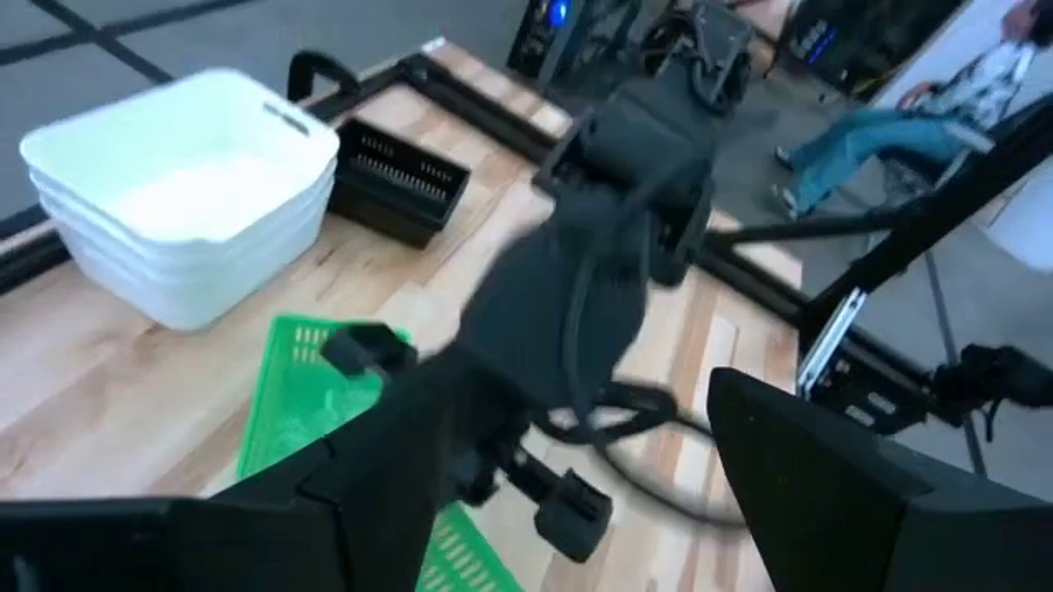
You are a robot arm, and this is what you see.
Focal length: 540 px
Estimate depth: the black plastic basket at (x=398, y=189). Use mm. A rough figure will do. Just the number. 647
